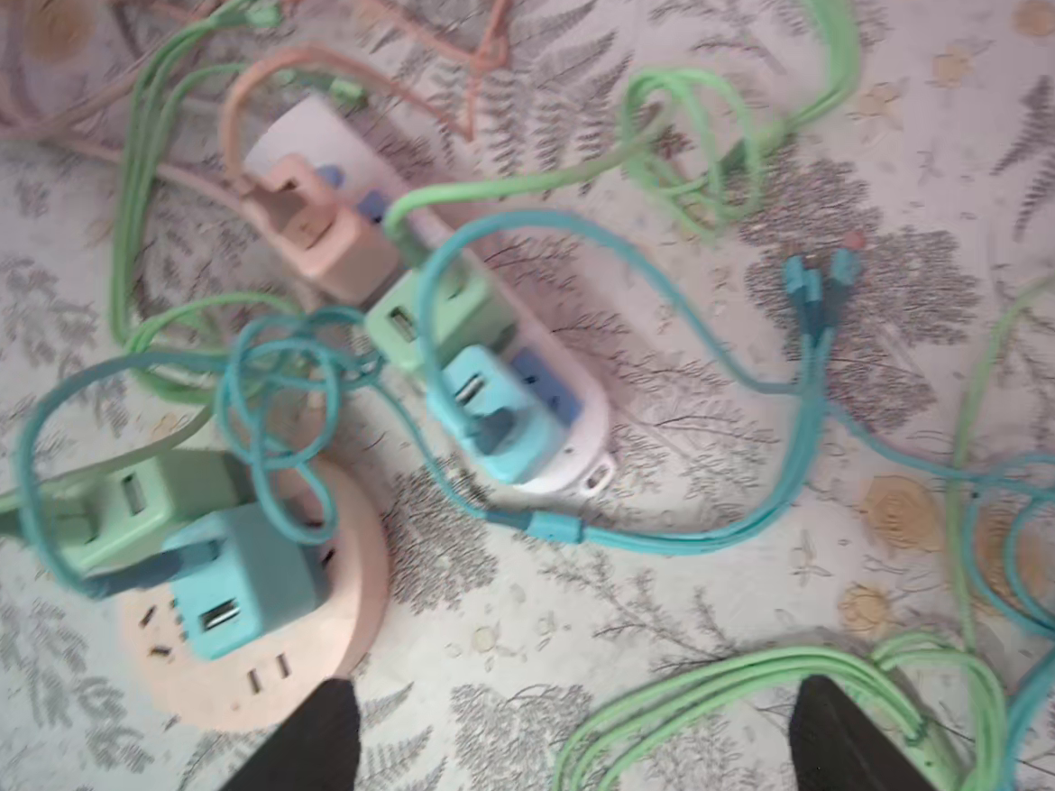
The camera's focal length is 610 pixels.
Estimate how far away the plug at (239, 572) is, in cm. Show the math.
True span: about 4.0 cm
Edges: (210, 514), (269, 631)
Span in pixels = sqrt((269 - 210)^2 + (631 - 514)^2) = 131 px
Depth = focal length * true span / span in pixels = 610 * 4.0 / 131 = 18.6 cm
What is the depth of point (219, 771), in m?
0.258
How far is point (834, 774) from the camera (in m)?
0.080
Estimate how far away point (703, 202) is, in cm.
26.8
